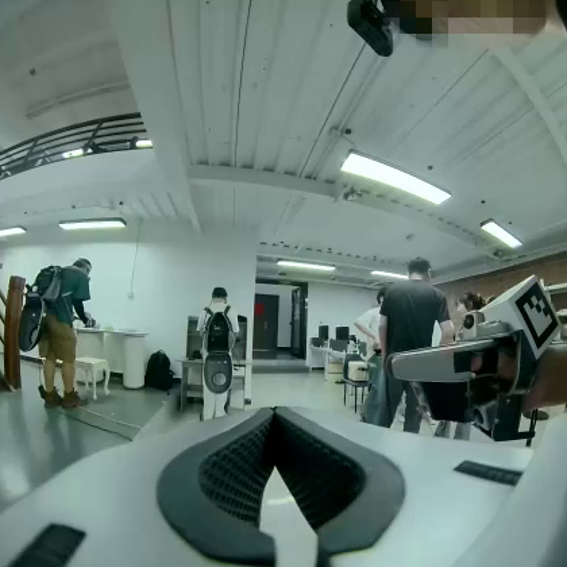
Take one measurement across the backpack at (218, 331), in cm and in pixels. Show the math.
Actual span ≈ 41.6 cm
Opposite edges: (218, 312), (218, 351)
Apparent span = 351 − 312 = 39 px
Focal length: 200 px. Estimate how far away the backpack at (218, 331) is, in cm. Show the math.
Distance from the camera = focal length × actual span / apparent span = 200 × 41.6 / 39 = 213.3 cm
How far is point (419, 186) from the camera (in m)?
1.38
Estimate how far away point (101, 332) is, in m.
2.40
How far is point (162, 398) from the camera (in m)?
2.17
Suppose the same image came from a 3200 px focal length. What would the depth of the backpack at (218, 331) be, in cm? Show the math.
Distance from the camera = focal length × actual span / apparent span = 3200 × 41.6 / 39 = 3413.3 cm
